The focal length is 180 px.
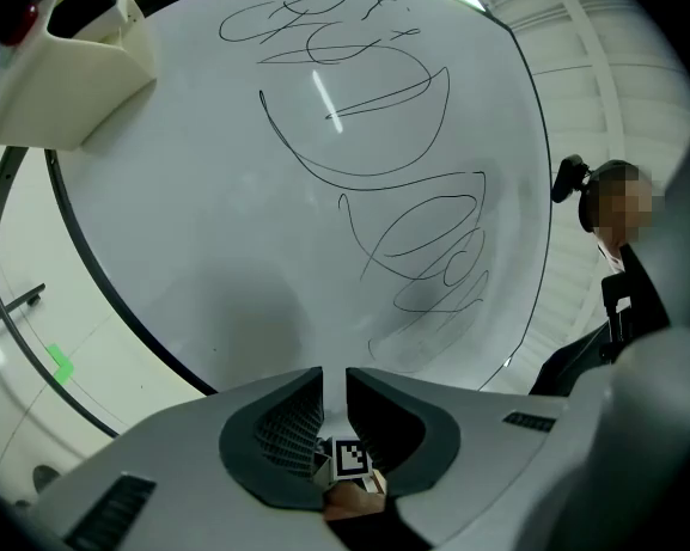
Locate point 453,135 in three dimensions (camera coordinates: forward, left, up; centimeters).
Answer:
(16.0, -12.7, 16.1)

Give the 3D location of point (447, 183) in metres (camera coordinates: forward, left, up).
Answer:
(0.180, -0.119, 0.106)

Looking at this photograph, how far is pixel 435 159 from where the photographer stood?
0.165 meters

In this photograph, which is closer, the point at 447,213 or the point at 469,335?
the point at 447,213

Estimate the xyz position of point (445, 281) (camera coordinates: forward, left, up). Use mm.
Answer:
(234, -139, -8)

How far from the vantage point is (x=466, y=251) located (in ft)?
0.756

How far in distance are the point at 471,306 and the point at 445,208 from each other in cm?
20.0

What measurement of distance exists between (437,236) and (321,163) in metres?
0.152

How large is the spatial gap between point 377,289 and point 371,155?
13.5 cm

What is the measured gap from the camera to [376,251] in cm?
18.0

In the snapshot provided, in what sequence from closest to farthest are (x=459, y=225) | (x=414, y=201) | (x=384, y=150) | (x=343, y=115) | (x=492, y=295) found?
1. (x=343, y=115)
2. (x=384, y=150)
3. (x=414, y=201)
4. (x=459, y=225)
5. (x=492, y=295)

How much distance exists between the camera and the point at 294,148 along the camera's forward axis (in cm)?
12.3

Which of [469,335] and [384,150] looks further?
[469,335]

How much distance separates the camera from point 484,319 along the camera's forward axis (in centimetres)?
33.6

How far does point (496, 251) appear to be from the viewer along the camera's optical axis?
26.4 centimetres

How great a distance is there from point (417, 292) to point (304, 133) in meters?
0.210

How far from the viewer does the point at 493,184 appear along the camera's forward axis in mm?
207

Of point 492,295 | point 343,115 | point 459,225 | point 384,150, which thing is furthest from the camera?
point 492,295

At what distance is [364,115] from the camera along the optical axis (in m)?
0.128

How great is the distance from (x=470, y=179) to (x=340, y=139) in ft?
0.575

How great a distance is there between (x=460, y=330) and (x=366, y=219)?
29.2cm

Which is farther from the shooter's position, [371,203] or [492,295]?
[492,295]

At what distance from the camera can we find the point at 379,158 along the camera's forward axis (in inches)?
5.78
